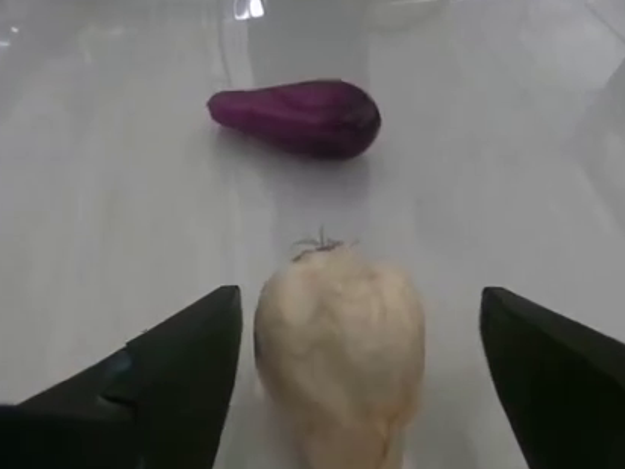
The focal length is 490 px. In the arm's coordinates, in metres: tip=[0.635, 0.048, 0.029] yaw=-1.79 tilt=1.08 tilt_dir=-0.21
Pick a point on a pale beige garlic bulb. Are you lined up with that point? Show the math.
Pale beige garlic bulb: pixel (339, 325)
Where the gripper would land if lowered vertically: (365, 302)
Error right in the image ≈ -0.007 m
Error up in the image ≈ -0.015 m
Image right, in the arm's axes = (cos(yaw), sin(yaw)) = (cos(-1.79), sin(-1.79)) = (-0.217, -0.976)
Image up, in the arm's axes = (-sin(yaw), cos(yaw)) = (0.976, -0.217)
Move = error right × image right + error up × image up = -0.007 × (-0.217, -0.976) + (-0.015) × (0.976, -0.217) = (-0.013, 0.010) m
Goal = tip + move = (0.635, 0.048) + (-0.013, 0.010) = (0.622, 0.058) m
Distance to move = √((-0.013)² + 0.010²) = 0.016 m
Lined up (within 0.02 m)? 0.016 < 0.02, so yes
